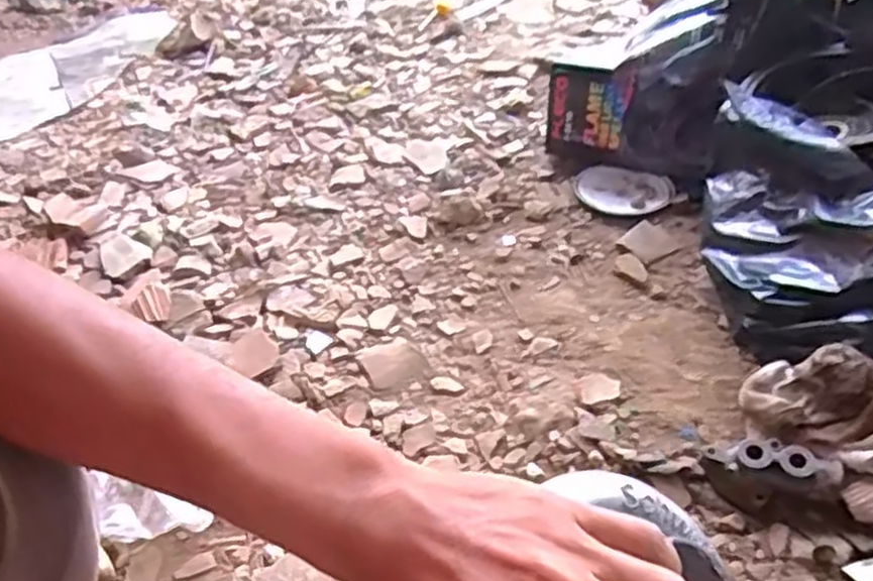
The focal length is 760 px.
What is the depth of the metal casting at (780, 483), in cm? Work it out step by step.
Opposite edges: (700, 461), (840, 496)
Physical size: about 14.2 cm
Apparent size = sqrt((840 - 700)^2 + (496 - 461)^2) = 144 px
Depth = focal length * physical size / apparent size = 760 * 14.2 / 144 = 74.9 cm
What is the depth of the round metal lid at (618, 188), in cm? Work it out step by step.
Opposite edges: (572, 184), (674, 200)
Physical size: about 15.1 cm
Apparent size = sqrt((674 - 572)^2 + (200 - 184)^2) = 103 px
Depth = focal length * physical size / apparent size = 760 * 15.1 / 103 = 111.4 cm
